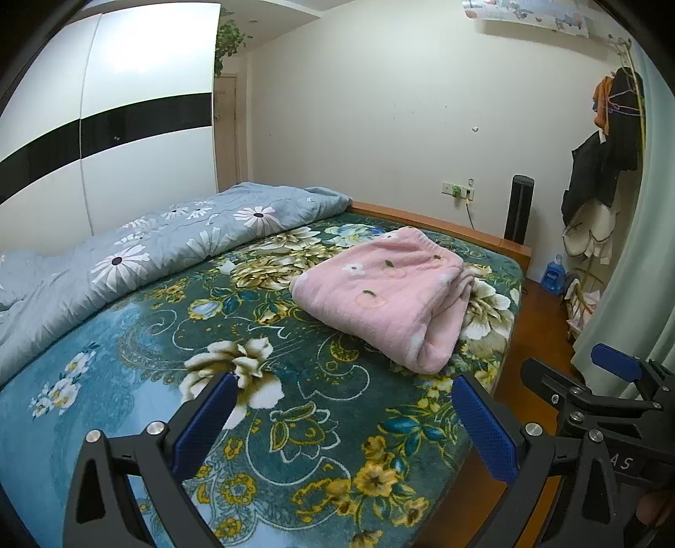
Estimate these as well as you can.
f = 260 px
Question: Estimate the distance that separates the green floral bed cover at (x=296, y=421) and the pink fleece garment at (x=382, y=296). Report lengths in cm. Tell me briefly.
Answer: Roughly 19.7 centimetres in a straight line.

Question: From where the camera sits, does the green floral bed cover at (x=296, y=421) lie nearer than the pink fleece garment at (x=382, y=296)?
Answer: Yes.

Question: For this image, determine the depth of the grey-blue daisy quilt at (x=140, y=256). Report lengths in cm. Answer in a sentence.
Answer: I'd say 51.7 centimetres.

Question: camera to the surface at (x=439, y=276) distance pls
Report lengths in cm. Tell me briefly.
Answer: 38.7 centimetres.

Question: Check if the surface at (x=495, y=460) is closer to camera than the surface at (x=413, y=160).
Answer: Yes.

Question: camera to the surface at (x=167, y=112) distance pls
Report lengths in cm. Tell me briefly.
Answer: Roughly 113.5 centimetres.

